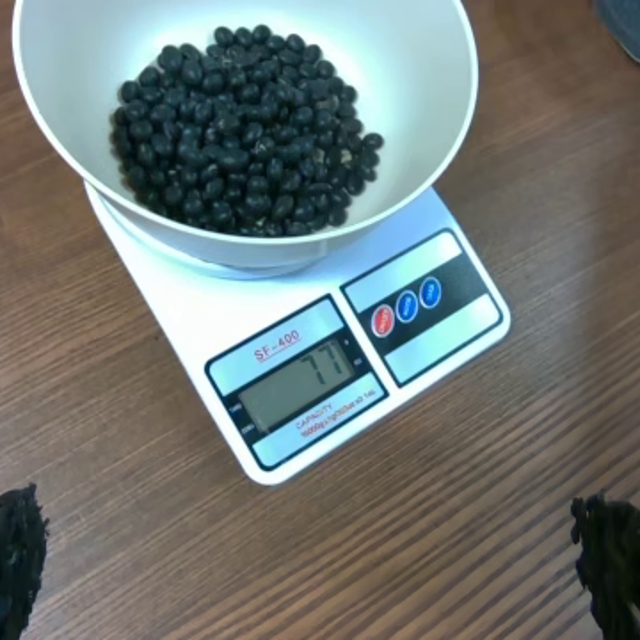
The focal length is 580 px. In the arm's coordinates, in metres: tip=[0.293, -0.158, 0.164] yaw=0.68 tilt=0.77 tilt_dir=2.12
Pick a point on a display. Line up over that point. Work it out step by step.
Display: pixel (308, 384)
Where the gripper would land: (271, 510)
Gap right in the image ≈ 0.013 m
Gap up in the image ≈ 0.055 m
Image right, in the arm's axes = (cos(yaw), sin(yaw)) = (cos(0.68), sin(0.68)) = (0.778, 0.629)
Image up, in the arm's axes = (-sin(yaw), cos(yaw)) = (-0.629, 0.778)
Move = gap right × image right + gap up × image up = 0.013 × (0.778, 0.629) + 0.055 × (-0.629, 0.778) = (-0.024, 0.051) m
New position = tip + move = (0.293, -0.158) + (-0.024, 0.051) = (0.269, -0.107) m
Length of the move = √((-0.024)² + 0.051²) = 0.056 m
Already lined up (within 0.02 m)? 0.056 ≥ 0.02, so no
